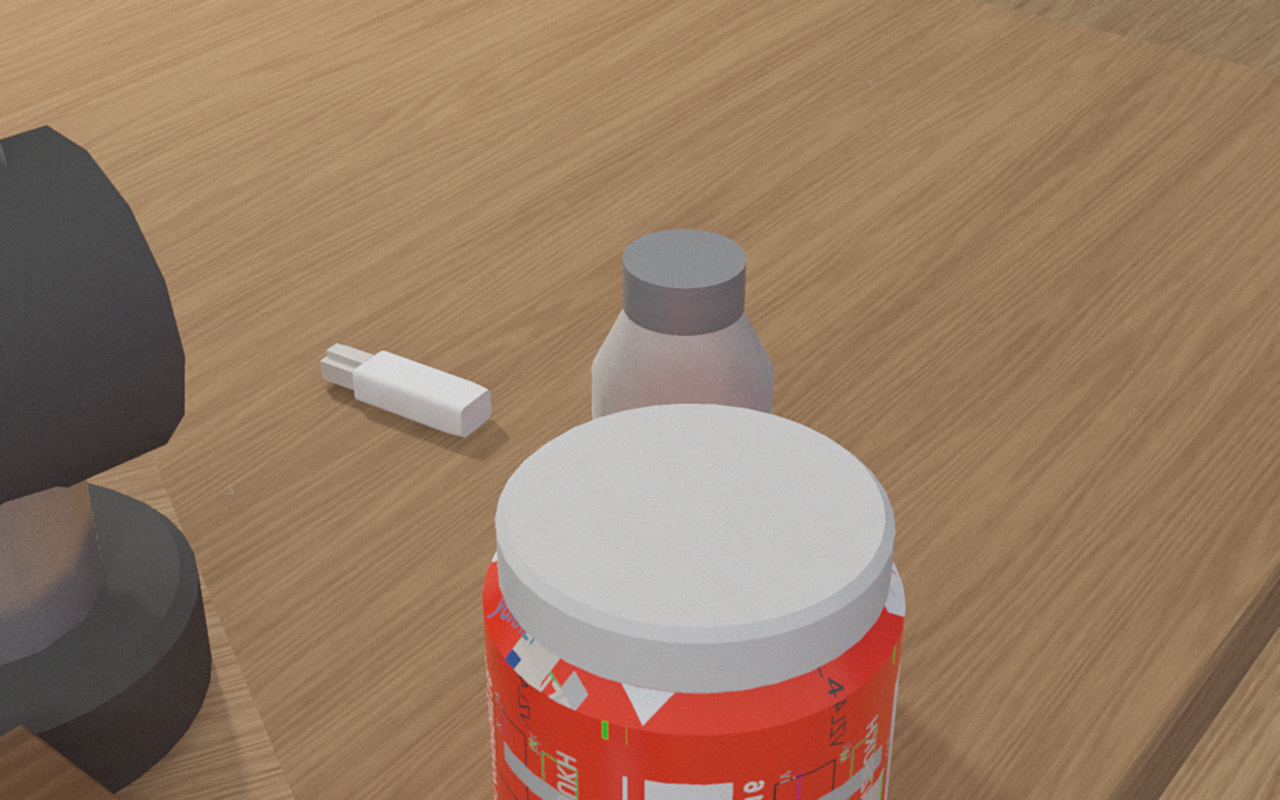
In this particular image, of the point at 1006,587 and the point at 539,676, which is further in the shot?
the point at 1006,587

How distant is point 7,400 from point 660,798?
16.4 cm

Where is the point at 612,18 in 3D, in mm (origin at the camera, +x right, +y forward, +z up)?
(-13, 870, 175)

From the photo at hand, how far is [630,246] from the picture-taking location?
1.518 feet

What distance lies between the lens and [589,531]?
348 millimetres

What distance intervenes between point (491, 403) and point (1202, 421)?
22.1cm

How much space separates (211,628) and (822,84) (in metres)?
0.41

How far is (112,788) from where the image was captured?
17.46 inches

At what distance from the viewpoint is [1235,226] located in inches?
27.44

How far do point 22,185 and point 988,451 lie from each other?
0.970ft

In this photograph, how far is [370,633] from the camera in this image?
0.50 meters

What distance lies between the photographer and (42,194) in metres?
0.41

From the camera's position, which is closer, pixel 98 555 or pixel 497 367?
pixel 98 555

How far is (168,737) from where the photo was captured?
45.5 centimetres

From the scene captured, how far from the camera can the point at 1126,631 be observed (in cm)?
50.2

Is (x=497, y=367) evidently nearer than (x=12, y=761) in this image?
No

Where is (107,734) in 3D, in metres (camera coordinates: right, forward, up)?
(-0.122, 0.436, -0.077)
